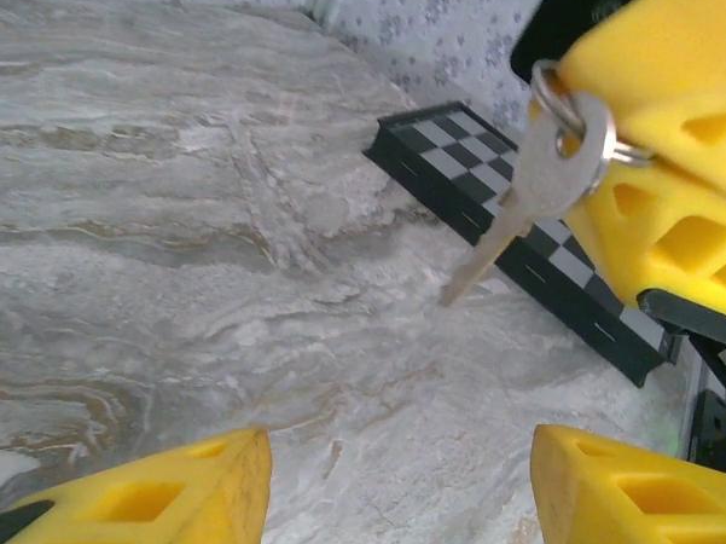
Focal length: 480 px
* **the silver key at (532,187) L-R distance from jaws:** 1.8 cm right.
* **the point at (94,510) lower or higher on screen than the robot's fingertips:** Lower.
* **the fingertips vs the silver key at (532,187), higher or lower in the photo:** Lower.
